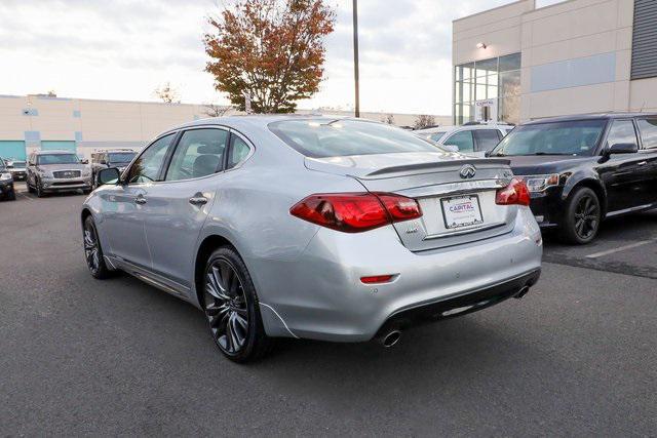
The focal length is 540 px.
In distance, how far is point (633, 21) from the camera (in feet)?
83.1

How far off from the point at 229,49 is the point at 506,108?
60.0 ft

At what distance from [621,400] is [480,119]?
878 inches

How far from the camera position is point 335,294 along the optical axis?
9.13 ft

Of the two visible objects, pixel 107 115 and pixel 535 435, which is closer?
pixel 535 435

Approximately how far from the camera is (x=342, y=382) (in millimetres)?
3273

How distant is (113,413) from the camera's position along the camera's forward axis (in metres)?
2.96

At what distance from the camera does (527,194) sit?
144 inches

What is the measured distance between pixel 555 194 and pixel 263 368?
4.67 m

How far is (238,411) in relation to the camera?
294cm

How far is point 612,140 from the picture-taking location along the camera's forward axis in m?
7.40

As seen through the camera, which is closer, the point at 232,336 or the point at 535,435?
the point at 535,435

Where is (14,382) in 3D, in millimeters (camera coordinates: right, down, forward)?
(-1955, 1018, 3391)

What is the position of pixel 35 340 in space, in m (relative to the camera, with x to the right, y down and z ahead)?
(-2.22, 0.92, 4.12)

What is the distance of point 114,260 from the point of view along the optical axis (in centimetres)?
538

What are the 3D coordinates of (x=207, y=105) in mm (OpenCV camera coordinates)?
(-11914, -11255, 53719)

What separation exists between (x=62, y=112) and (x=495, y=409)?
5832 cm

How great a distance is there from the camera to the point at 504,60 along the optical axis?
31.7m

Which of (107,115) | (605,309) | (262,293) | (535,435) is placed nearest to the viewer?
(535,435)

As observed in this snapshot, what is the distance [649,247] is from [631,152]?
1223 mm

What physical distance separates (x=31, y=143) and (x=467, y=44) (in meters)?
41.9

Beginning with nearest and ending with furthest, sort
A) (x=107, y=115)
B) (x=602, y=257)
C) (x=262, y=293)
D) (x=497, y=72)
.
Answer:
1. (x=262, y=293)
2. (x=602, y=257)
3. (x=497, y=72)
4. (x=107, y=115)

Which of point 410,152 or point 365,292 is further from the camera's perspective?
point 410,152
